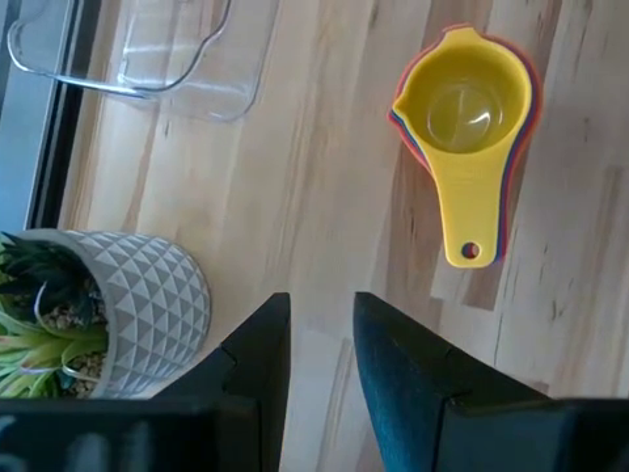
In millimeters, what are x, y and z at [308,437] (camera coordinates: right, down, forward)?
(-5, 161, 338)

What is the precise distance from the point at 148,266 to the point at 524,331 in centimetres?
26.8

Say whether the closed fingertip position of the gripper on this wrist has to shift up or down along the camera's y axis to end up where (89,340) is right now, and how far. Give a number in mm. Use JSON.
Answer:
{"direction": "down", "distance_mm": 42}

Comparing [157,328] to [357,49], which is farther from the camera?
[357,49]

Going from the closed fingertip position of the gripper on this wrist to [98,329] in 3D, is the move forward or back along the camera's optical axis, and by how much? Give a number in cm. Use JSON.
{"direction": "forward", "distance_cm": 14.1}

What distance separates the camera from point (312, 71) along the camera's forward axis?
1.155 feet

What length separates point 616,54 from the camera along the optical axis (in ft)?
0.971

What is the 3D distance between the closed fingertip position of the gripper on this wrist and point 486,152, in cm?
18.8

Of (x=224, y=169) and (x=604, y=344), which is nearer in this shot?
(x=604, y=344)

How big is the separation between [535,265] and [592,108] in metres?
0.113

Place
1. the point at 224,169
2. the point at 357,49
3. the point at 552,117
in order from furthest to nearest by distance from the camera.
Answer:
the point at 224,169, the point at 357,49, the point at 552,117

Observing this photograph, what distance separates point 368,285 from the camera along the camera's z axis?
33.2cm

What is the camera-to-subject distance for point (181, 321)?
0.313 m

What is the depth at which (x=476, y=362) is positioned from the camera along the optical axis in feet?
0.232

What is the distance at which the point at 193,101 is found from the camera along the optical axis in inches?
14.96

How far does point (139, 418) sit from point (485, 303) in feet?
1.015

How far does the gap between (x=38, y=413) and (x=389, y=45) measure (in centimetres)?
35.4

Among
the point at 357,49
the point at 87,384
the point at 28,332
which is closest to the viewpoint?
the point at 28,332

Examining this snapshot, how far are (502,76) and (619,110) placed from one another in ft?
0.311

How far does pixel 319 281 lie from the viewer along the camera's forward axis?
0.342 meters

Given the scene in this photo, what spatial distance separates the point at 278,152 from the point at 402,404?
303 millimetres

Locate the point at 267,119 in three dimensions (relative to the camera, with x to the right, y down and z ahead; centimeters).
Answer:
(-4.0, -9.9, 36.0)

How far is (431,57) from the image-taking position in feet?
0.871

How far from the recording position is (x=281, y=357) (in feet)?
0.244

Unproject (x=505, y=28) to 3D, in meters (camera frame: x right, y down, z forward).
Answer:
(0.137, -0.150, 0.315)

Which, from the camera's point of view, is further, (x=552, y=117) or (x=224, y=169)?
(x=224, y=169)

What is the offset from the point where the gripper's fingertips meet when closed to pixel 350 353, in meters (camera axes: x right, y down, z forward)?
(0.025, 0.071, 0.223)
